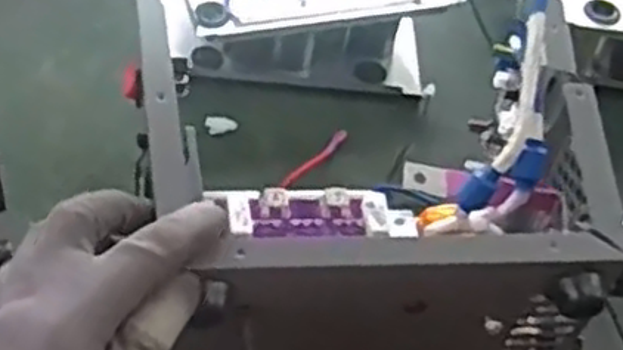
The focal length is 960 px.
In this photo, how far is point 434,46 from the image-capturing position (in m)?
0.719

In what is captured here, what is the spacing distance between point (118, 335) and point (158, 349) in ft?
0.056

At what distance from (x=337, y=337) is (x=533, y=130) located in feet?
0.453

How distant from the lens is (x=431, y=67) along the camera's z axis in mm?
710

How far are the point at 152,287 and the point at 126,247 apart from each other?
0.020 meters

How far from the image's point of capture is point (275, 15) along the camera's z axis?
0.662m

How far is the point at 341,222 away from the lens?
47.0 cm

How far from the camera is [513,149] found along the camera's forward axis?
47.3 cm

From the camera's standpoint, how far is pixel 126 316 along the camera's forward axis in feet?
1.282

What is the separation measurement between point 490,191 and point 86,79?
12.80 inches

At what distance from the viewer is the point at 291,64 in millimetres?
698

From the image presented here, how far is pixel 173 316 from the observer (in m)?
0.399

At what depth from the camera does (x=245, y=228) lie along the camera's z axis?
0.449m

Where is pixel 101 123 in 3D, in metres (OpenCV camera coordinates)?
(-0.145, -0.035, 0.648)

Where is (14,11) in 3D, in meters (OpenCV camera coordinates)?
(-0.227, -0.124, 0.701)

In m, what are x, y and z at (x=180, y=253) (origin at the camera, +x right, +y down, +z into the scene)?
(-0.055, 0.032, 0.400)
